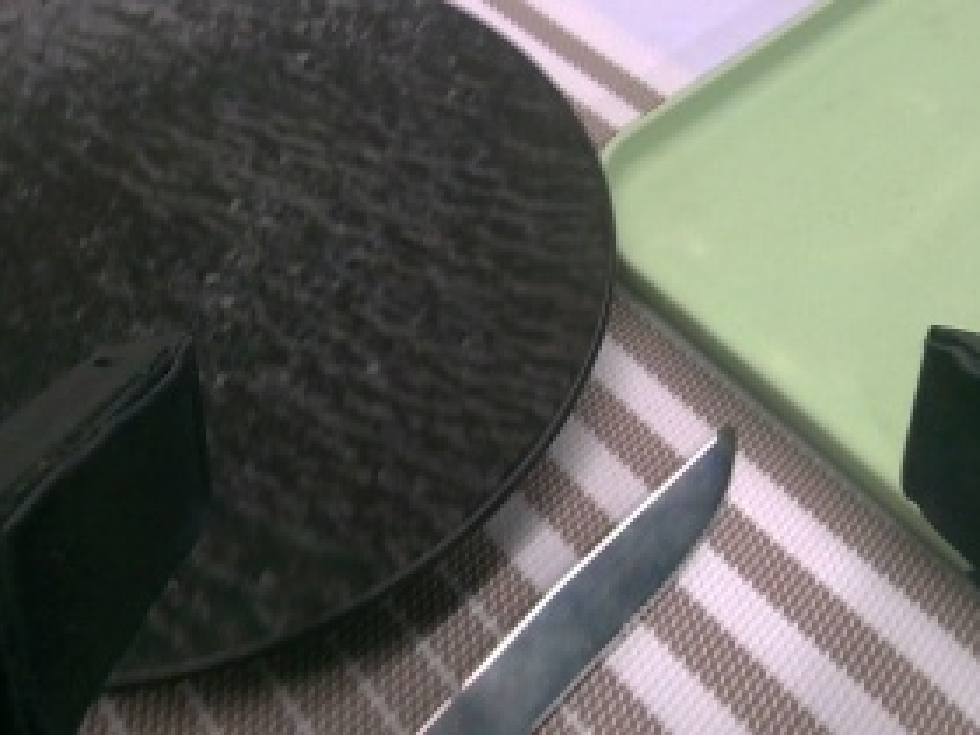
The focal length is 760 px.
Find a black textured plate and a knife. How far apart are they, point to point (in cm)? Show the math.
Black textured plate: pixel (173, 225), depth ~ 19.4 cm
Knife: pixel (593, 593), depth ~ 15.6 cm
Offset across the image ~ 13.0 cm
Depth offset = 19.4 - 15.6 = 3.8 cm
Straight-line distance = sqrt(offset across the image**2 + depth offset**2) = sqrt(13.0**2 + 3.8**2) = 13.5 cm
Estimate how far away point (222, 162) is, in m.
0.207
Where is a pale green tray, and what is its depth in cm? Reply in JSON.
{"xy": [925, 194], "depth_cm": 21.9}
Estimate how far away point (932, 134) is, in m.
0.233
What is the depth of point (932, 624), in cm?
15.5
